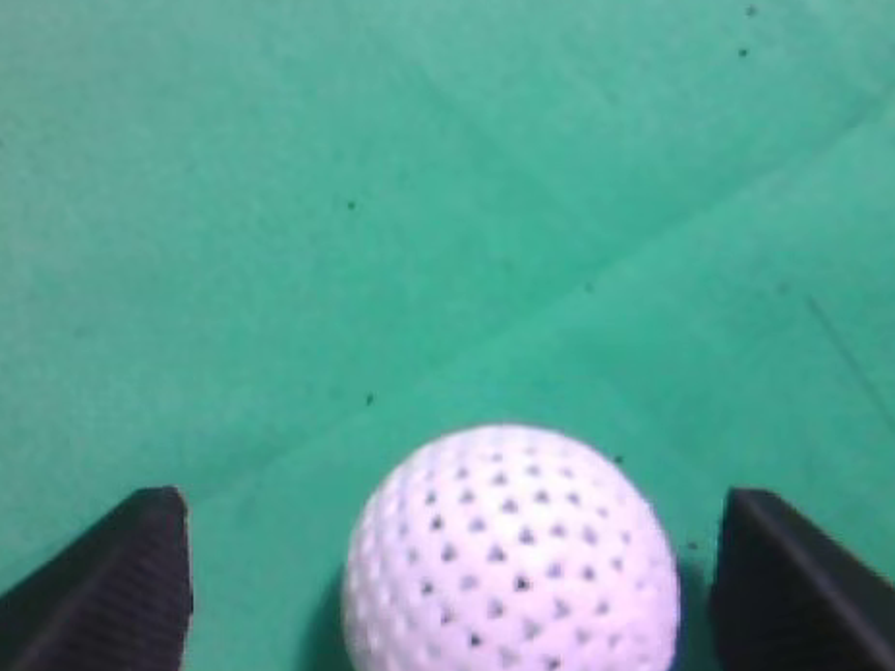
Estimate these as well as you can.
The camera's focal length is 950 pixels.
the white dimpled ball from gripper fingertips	0.02 metres
